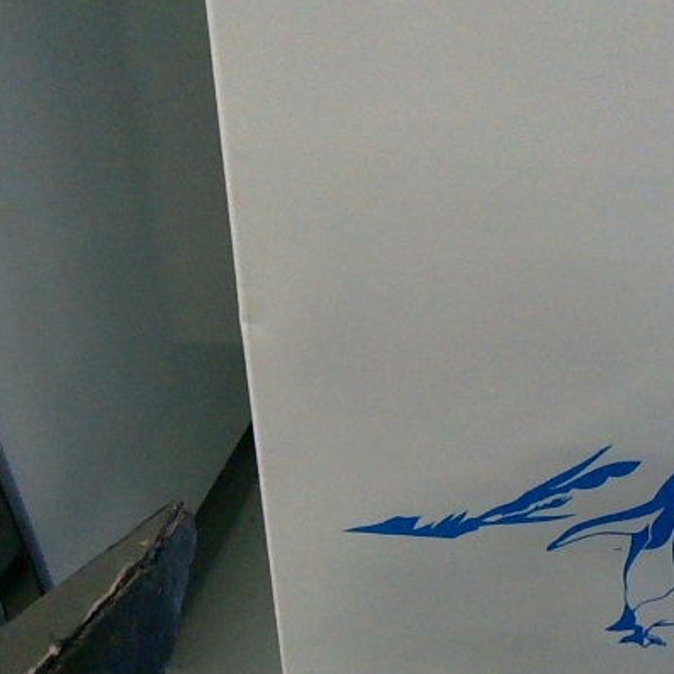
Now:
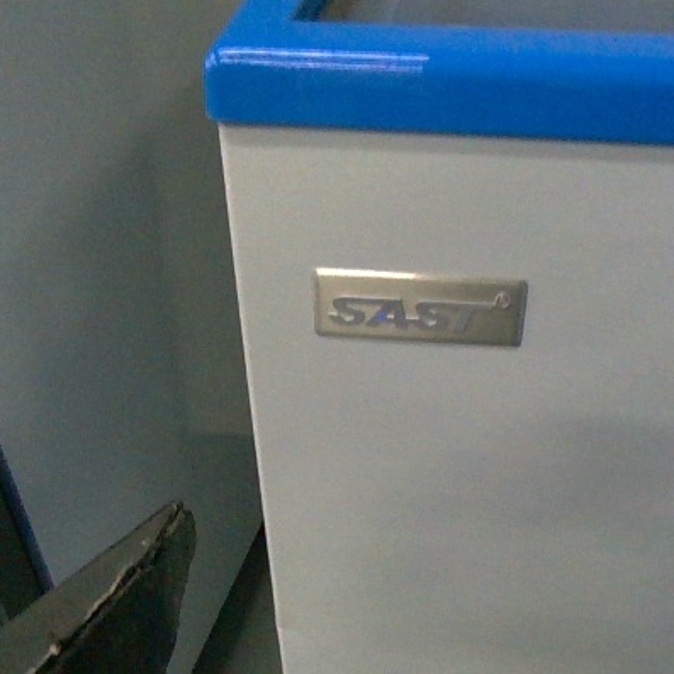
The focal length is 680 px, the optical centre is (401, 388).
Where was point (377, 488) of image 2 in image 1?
[376, 488]
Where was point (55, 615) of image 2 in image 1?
on the gripper
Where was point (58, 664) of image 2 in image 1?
on the gripper
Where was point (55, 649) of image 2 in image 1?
on the gripper
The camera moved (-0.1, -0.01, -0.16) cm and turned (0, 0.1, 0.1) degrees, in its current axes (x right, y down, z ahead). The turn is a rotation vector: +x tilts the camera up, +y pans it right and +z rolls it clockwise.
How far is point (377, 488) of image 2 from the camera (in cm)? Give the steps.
Match in image 1: (376, 488)
Lens distortion: small
Without the rotation = (376, 488) rotated by (0, -0.1, -0.1) degrees = (375, 488)
Parallax in x = 375 - 377 = -2 px, too small to triangulate
Depth: about 27.6 cm
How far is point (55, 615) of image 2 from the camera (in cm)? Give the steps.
Match in image 1: it moves with the camera, so can't triangulate
Depth: about 7.3 cm
